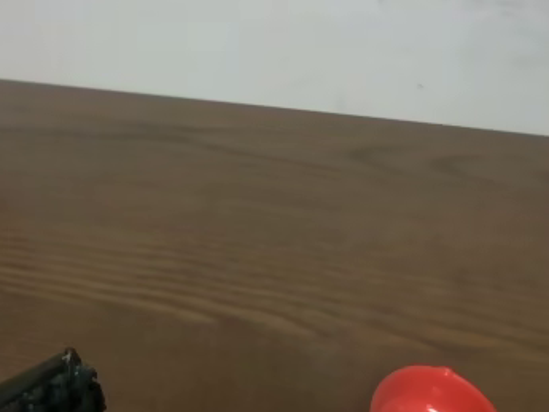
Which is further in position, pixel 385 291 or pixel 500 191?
pixel 500 191

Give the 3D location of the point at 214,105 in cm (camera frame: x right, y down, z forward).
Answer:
(-6.7, -11.5, 61.1)

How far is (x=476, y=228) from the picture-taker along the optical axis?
15.98 inches

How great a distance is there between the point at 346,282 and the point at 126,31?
1.298 feet

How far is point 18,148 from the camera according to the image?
51.9 centimetres

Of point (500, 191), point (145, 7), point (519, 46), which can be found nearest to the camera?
point (500, 191)

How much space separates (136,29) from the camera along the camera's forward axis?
58.3 cm

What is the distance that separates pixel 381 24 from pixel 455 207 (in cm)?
21.8

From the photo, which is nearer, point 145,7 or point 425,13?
point 425,13

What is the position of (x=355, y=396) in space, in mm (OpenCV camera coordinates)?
(44, 103, 275)

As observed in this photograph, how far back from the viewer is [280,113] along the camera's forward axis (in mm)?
596

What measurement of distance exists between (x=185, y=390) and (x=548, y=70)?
47.6cm

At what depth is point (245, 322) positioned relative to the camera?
1.066 feet

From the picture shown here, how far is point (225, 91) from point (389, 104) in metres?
0.186

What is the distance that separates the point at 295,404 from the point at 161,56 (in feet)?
1.445

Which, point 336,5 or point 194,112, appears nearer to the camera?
point 336,5

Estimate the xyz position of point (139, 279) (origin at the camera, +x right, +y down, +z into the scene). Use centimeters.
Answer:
(-8.9, 4.9, 36.1)

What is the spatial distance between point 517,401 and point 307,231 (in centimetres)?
19.4

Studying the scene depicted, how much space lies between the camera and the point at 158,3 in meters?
0.563

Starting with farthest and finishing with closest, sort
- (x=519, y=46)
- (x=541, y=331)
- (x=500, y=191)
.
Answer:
1. (x=519, y=46)
2. (x=500, y=191)
3. (x=541, y=331)

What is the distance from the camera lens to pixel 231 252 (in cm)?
38.4

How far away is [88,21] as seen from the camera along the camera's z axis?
1.934 ft

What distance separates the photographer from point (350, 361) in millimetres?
295
